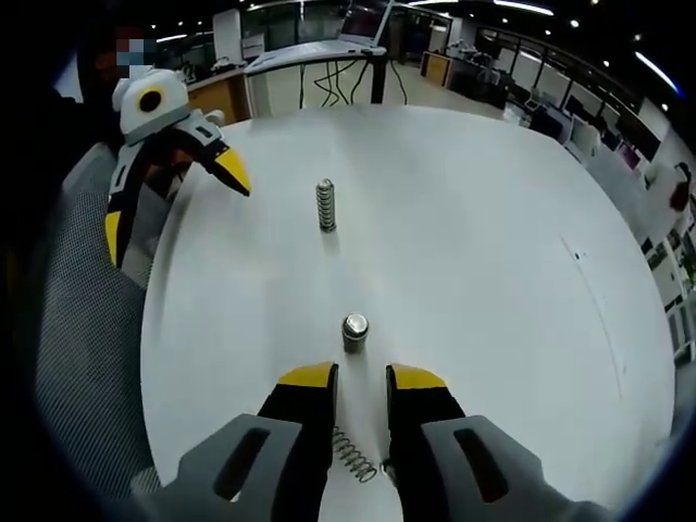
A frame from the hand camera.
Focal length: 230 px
<question>Ranking the loose spring at (355,451) and the spot at pixel (218,222) by distance from the camera, which comes out farther?</question>
<answer>That's the spot at pixel (218,222).</answer>
<question>Ranking the spot at pixel (517,202) and the spot at pixel (367,381) by distance from the camera, which comes out farther?</question>
<answer>That's the spot at pixel (517,202).</answer>
<question>Ranking the spot at pixel (222,199) and the spot at pixel (238,86) by distance from the camera, which comes out farther?</question>
<answer>That's the spot at pixel (238,86).</answer>
<question>The loose spring at (355,451) and the spot at pixel (361,159): distance? Roughly is fine.</question>
<answer>Approximately 0.34 m.</answer>
<question>Range to the spot at pixel (276,187)? Roughly is fine.</question>
<answer>About 0.27 m from the camera.</answer>
<question>The spot at pixel (361,159) is less than 0.6 m from camera, true? Write 1 for yes and 0 for no.</question>
<answer>1</answer>
<question>What's the distance between the spot at pixel (276,187) and the spot at pixel (367,381)? Roughly is fine.</question>
<answer>About 0.24 m, straight-line.</answer>
<question>what is distance between the spot at pixel (222,199) and the spot at pixel (218,222)
Roughly is fine.</question>
<answer>It comes to 0.04 m.</answer>
